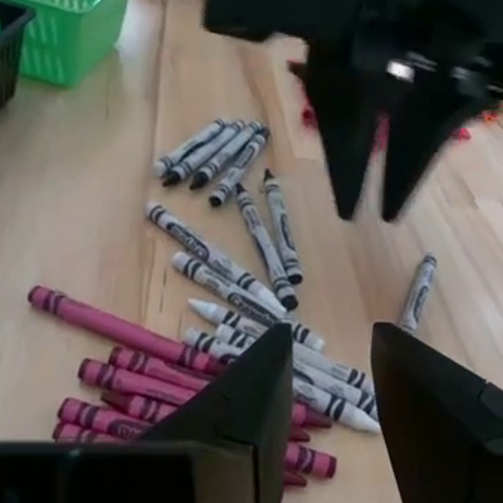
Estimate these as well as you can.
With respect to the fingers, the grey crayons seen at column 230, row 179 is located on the left.
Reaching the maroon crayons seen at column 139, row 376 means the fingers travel 0.069 metres to the left, 0.053 metres down and 0.061 metres forward.
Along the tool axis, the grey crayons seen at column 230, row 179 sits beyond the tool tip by 0.184 metres.
